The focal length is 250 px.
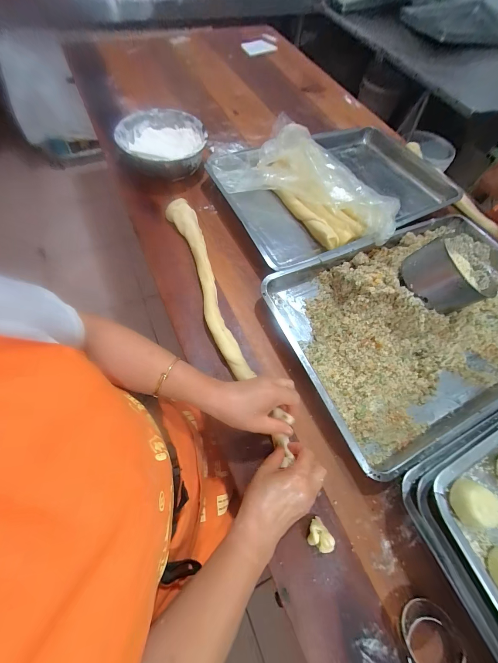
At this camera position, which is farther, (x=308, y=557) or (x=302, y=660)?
(x=302, y=660)

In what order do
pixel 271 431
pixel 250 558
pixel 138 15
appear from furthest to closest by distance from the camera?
1. pixel 138 15
2. pixel 271 431
3. pixel 250 558

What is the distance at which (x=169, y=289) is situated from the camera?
524 mm

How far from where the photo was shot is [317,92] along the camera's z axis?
3.233 ft

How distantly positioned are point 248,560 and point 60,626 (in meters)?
0.200

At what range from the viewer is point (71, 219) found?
1.706m

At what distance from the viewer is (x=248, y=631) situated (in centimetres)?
82.2

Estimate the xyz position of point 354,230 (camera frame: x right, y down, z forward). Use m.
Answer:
(0.260, -0.249, 0.616)

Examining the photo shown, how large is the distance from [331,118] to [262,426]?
1.250 metres

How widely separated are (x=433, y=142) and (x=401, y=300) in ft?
5.301

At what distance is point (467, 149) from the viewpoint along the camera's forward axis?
4.607ft

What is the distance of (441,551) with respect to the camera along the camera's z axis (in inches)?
12.47

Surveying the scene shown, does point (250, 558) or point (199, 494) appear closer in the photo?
point (250, 558)

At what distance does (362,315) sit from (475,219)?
0.481 meters

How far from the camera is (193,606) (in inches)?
9.82

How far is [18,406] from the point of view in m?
0.146

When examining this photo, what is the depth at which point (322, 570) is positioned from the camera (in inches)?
13.59

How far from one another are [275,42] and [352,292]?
60.40 inches

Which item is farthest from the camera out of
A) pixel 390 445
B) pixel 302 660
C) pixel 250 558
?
pixel 302 660

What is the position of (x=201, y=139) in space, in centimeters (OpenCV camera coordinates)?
(-13.1, -53.1, 69.0)

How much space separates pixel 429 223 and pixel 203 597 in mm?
815

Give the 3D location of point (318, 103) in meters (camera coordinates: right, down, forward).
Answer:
(0.281, -0.920, 1.003)
